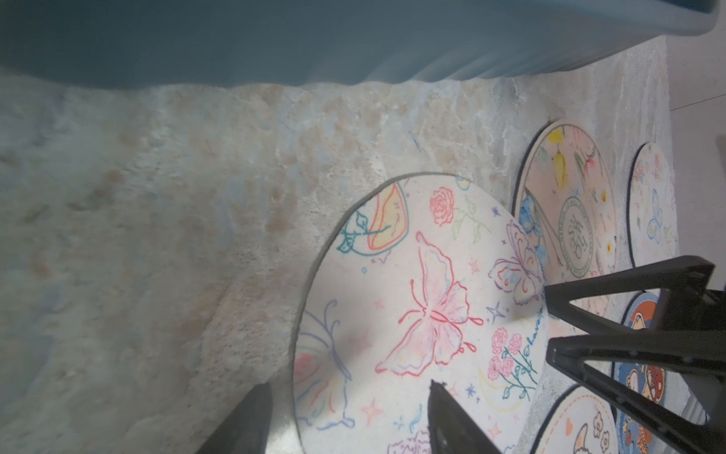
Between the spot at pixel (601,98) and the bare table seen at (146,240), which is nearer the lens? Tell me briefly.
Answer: the bare table seen at (146,240)
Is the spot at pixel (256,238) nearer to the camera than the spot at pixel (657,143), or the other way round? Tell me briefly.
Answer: The closer one is the spot at pixel (256,238).
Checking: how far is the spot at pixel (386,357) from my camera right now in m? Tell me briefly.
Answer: Depth: 0.118 m.
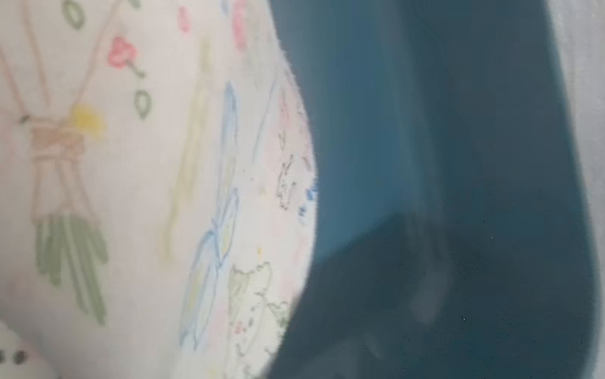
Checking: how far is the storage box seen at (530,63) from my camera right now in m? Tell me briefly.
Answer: Depth: 0.254 m.
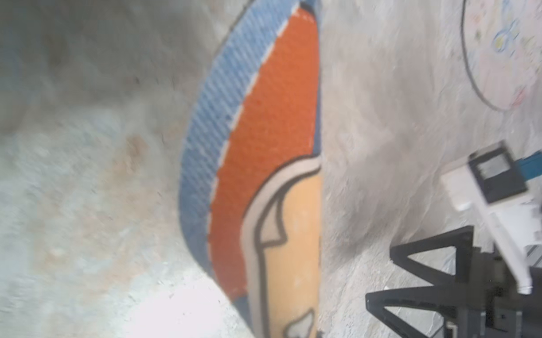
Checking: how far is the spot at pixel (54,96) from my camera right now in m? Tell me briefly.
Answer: Depth: 0.176 m.
